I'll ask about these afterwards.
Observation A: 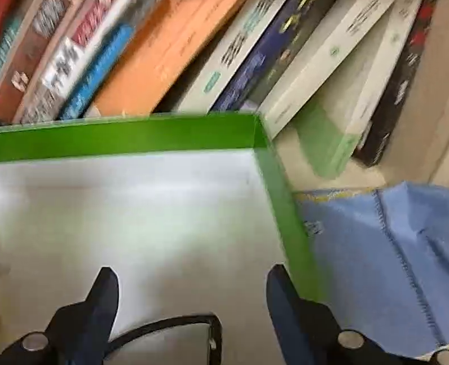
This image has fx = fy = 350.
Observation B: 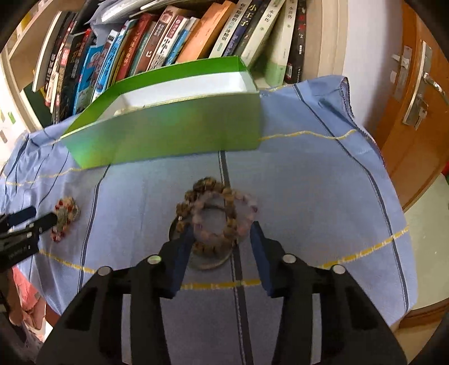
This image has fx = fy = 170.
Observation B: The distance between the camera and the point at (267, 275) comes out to 3 in.
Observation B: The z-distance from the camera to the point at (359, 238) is 5 in.
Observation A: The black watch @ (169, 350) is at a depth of 8 in.
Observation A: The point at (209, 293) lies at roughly 9 in from the camera.
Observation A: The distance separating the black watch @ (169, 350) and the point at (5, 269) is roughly 6 in.
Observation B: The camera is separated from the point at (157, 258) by 3 in.
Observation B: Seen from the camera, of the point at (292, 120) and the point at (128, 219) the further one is the point at (292, 120).
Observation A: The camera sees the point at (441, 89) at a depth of 9 in.
